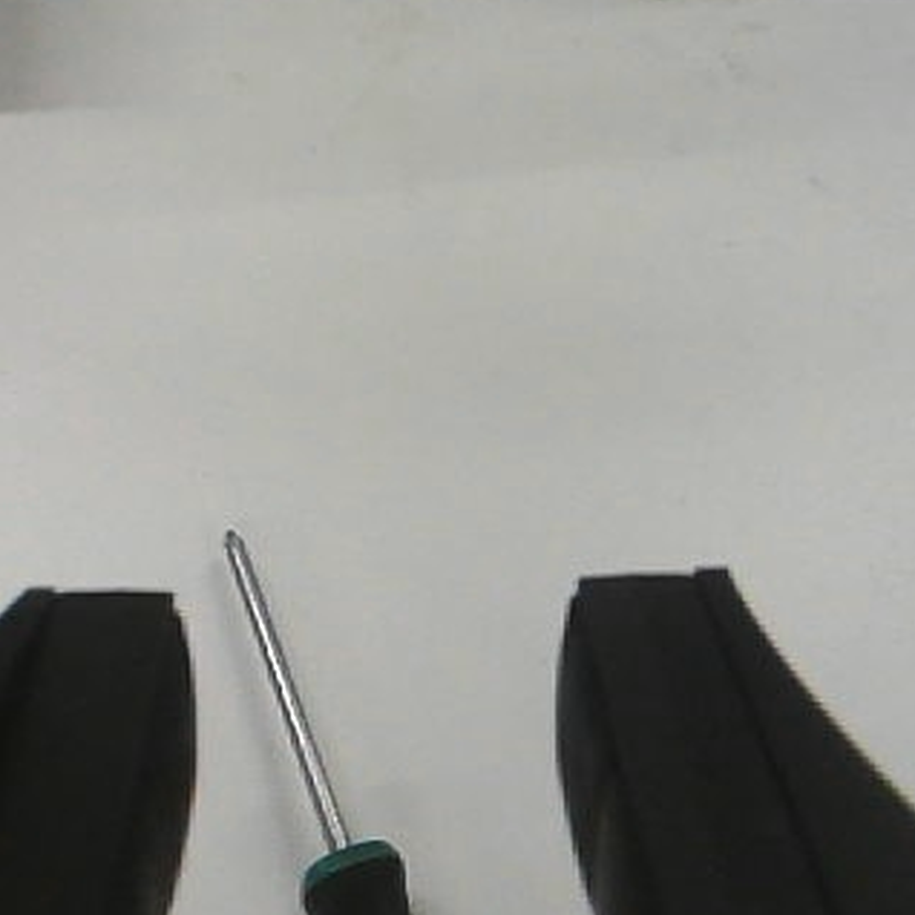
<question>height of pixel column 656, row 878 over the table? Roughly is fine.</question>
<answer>28 cm</answer>
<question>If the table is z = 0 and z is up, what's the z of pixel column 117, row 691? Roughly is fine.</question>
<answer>27 cm</answer>
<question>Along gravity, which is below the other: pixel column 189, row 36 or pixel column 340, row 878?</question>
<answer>Pixel column 189, row 36</answer>
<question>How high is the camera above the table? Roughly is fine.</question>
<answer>36 cm</answer>
